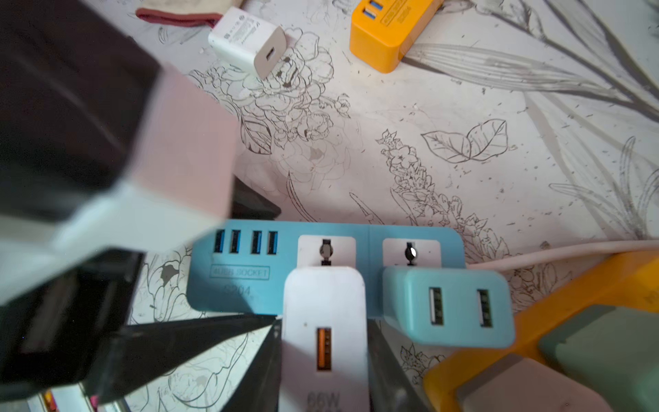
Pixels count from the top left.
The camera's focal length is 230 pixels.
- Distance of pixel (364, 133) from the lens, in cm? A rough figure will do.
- 20 centimeters
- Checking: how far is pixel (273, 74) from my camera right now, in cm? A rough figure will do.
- 23 centimeters
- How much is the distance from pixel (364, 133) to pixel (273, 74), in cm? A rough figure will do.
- 11 centimeters
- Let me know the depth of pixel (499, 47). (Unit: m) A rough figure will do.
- 0.21 meters
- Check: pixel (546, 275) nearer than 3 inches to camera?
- no
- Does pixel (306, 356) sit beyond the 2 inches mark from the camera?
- yes
